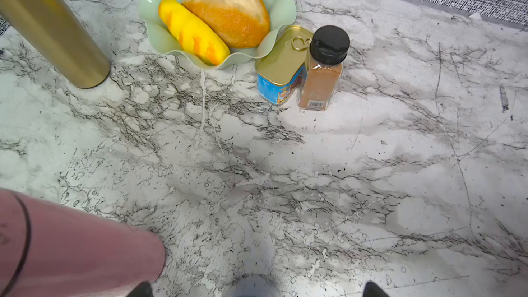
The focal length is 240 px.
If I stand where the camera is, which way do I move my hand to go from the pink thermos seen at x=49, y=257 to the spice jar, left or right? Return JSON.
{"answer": "right"}
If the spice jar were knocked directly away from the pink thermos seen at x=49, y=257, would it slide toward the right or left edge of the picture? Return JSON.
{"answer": "right"}
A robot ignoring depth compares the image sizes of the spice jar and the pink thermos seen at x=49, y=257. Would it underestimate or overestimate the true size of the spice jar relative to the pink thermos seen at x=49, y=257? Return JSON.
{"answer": "underestimate"}
